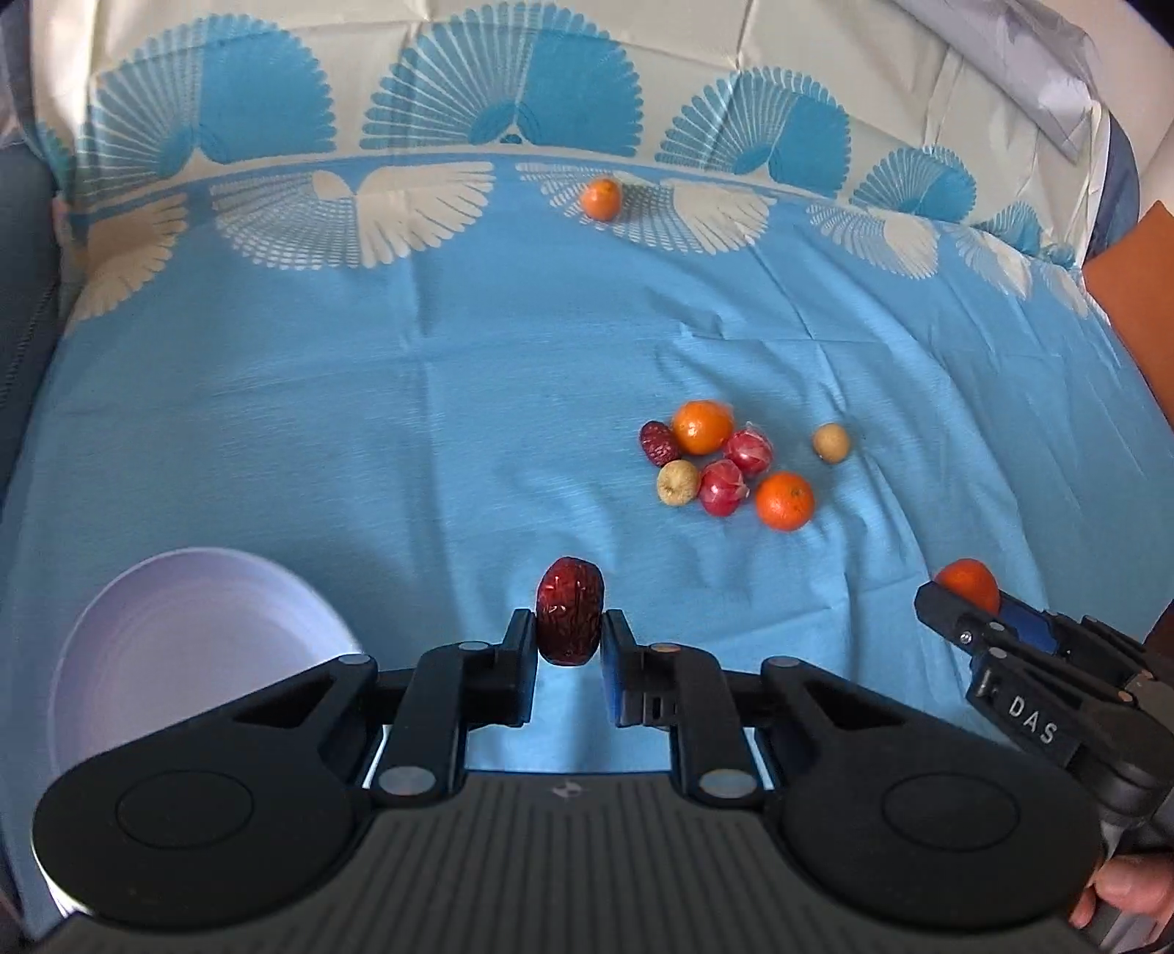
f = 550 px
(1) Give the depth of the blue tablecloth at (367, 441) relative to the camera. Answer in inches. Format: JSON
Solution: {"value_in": 12.4}
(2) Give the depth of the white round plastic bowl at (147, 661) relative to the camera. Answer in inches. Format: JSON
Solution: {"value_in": 8.4}
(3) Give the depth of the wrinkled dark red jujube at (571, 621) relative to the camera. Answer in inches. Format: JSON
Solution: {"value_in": 5.4}
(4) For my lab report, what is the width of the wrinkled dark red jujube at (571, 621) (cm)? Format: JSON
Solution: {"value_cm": 1.7}
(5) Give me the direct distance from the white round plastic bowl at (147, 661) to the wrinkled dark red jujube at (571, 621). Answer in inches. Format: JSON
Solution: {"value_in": 9.6}
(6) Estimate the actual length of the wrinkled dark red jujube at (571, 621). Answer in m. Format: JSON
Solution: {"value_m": 0.029}
